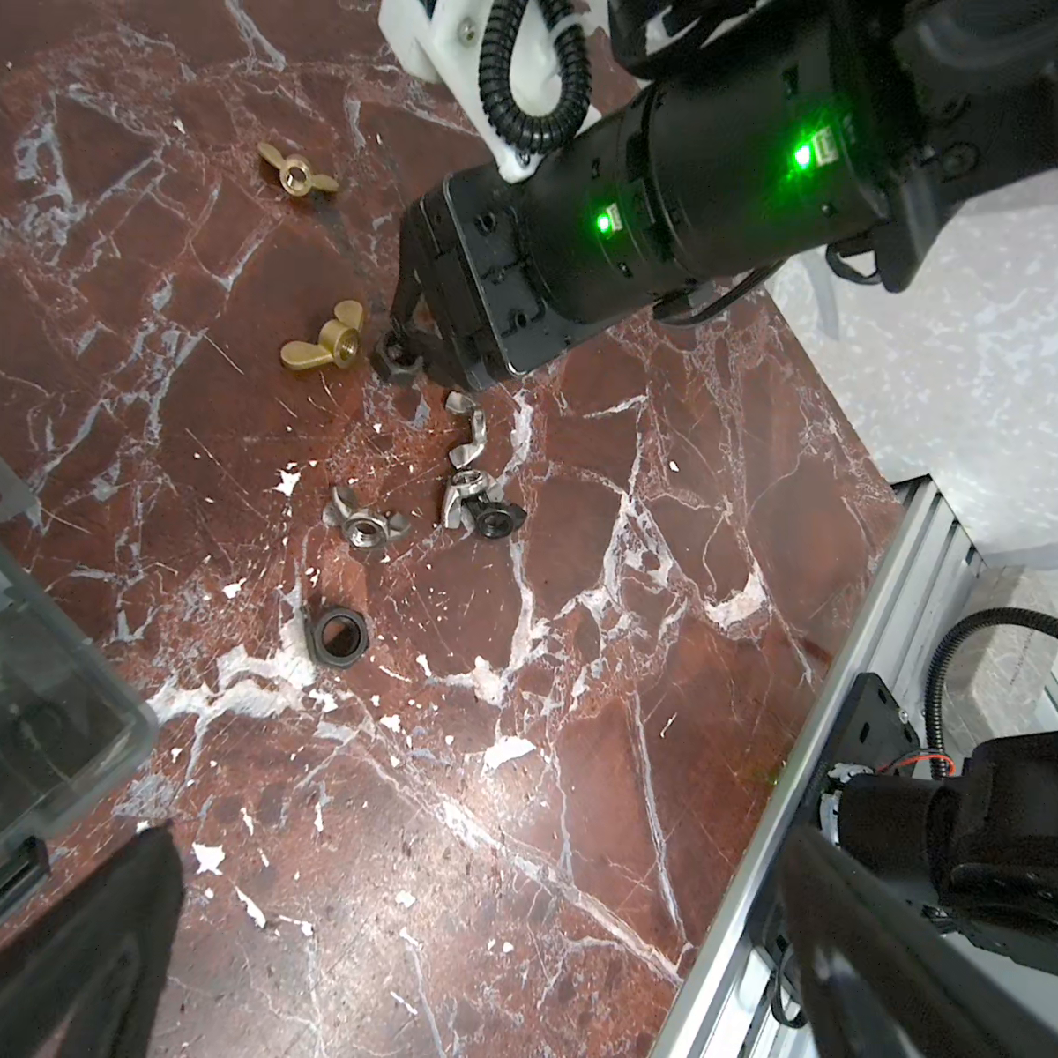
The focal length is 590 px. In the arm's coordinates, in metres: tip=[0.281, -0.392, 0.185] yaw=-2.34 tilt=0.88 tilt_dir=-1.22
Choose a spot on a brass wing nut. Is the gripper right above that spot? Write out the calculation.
Brass wing nut: at (299, 178)
Where the gripper would land: (283, 784)
Gap right in the image ≈ -0.018 m, ignoring height (the point only appears right of the landing spot because of the viewpoint)
Gap up in the image ≈ 0.263 m
Image right, in the arm's axes = (cos(yaw), sin(yaw)) = (cos(-2.34), sin(-2.34)) = (-0.696, -0.718)
Image up, in the arm's axes = (-sin(yaw), cos(yaw)) = (0.718, -0.696)
Move = gap right · image right + gap up · image up = -0.018 · (-0.696, -0.718) + 0.263 · (0.718, -0.696) = (0.201, -0.170) m
New position = tip + move = (0.281, -0.392) + (0.201, -0.170) = (0.482, -0.562) m
Length of the move = √(0.201² + (-0.170)²) = 0.263 m
Lined up (within 0.02 m)? 0.263 ≥ 0.02, so no
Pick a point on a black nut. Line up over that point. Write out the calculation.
Black nut: at (340, 637)
Where the gripper would land: (283, 784)
Gap right in the image ≈ 0.019 m
Gap up in the image ≈ 0.056 m
Image right, in the arm's axes = (cos(yaw), sin(yaw)) = (cos(-2.34), sin(-2.34)) = (-0.696, -0.718)
Image up, in the arm's axes = (-sin(yaw), cos(yaw)) = (0.718, -0.696)
Move = gap right · image right + gap up · image up = 0.019 · (-0.696, -0.718) + 0.056 · (0.718, -0.696) = (0.027, -0.053) m
New position = tip + move = (0.281, -0.392) + (0.027, -0.053) = (0.308, -0.445) m
Length of the move = √(0.027² + (-0.053)²) = 0.059 m
Lined up before the move (within 0.02 m)? 0.059 ≥ 0.02, so no
